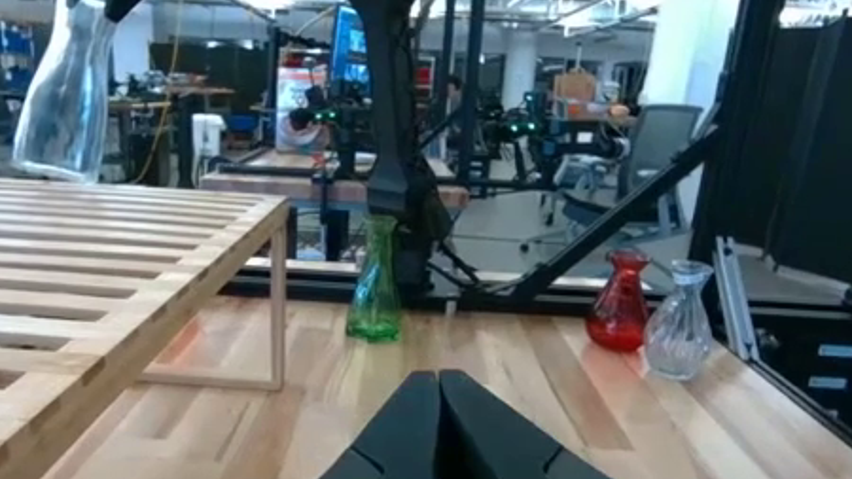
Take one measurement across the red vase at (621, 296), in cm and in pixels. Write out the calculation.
True span ~ 11.6 cm
Edge pixels: (610, 349), (632, 248)
Span in the image = sqrt((632 - 610)**2 + (349 - 248)**2) = 103 px
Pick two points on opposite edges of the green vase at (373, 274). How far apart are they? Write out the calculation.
True span ~ 14.2 cm
Edge pixels: (373, 216), (373, 341)
Span in the image = 341 - 216 = 125 px
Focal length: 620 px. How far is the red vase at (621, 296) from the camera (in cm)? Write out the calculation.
Distance from the camera = focal length * true span / span in the image = 620 * 11.6 / 103 = 69.8 cm
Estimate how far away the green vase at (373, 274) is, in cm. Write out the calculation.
Distance from the camera = focal length * true span / span in the image = 620 * 14.2 / 125 = 70.4 cm
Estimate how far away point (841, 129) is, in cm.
338.5
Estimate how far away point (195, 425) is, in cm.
47.4
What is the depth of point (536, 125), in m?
1.920
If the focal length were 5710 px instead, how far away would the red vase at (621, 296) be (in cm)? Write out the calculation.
Distance from the camera = focal length * true span / span in the image = 5710 * 11.6 / 103 = 643.1 cm
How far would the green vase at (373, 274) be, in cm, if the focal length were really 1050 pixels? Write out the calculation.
Distance from the camera = focal length * true span / span in the image = 1050 * 14.2 / 125 = 119.3 cm
